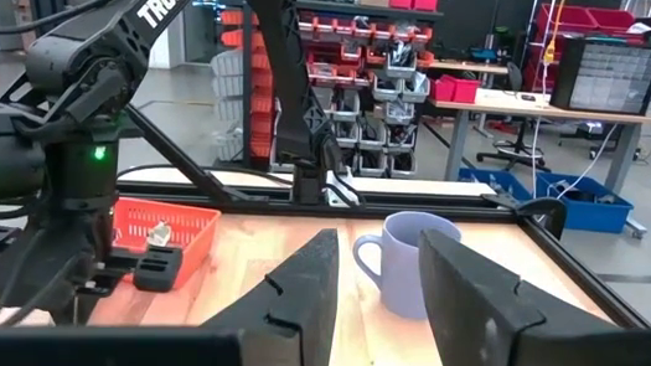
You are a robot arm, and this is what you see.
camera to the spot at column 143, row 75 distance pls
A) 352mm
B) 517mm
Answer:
A)
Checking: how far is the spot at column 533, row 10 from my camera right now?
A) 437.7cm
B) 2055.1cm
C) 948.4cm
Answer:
A)
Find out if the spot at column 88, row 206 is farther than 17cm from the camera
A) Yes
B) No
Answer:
A)
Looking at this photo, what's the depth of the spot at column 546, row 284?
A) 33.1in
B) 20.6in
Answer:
B)
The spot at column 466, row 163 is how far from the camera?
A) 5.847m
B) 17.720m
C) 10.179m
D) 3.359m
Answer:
D)
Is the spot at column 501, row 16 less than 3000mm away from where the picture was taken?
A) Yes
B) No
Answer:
B)
